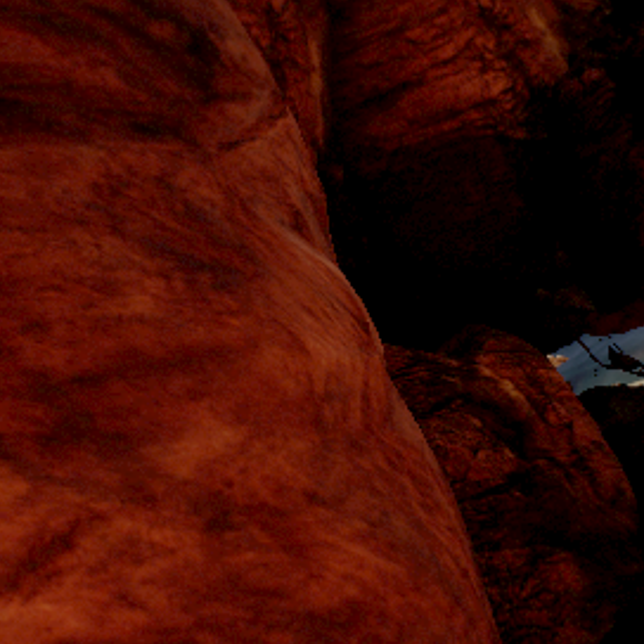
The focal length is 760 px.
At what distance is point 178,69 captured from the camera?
1091 cm

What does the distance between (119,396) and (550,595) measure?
9430 millimetres

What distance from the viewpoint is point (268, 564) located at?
22.4ft

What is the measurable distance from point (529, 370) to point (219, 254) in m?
9.87

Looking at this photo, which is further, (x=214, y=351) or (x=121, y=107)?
(x=121, y=107)

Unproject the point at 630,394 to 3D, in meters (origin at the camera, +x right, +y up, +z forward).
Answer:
(12.52, -2.93, 29.36)

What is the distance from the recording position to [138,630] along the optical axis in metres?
6.37

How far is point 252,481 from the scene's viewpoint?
7.40 m

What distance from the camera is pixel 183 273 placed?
7.99 metres

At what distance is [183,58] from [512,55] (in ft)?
33.8

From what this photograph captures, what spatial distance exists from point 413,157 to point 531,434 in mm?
7694

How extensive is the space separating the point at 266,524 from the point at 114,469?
146 cm

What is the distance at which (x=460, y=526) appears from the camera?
30.4 ft

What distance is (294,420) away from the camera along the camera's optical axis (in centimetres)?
807

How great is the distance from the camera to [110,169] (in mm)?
8879

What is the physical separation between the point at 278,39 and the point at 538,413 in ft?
32.9

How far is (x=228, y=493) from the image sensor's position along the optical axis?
7.22 metres

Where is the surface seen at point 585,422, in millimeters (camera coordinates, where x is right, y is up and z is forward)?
(5797, -2206, 15968)

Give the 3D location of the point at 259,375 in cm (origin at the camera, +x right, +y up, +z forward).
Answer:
(-60, -55, 781)
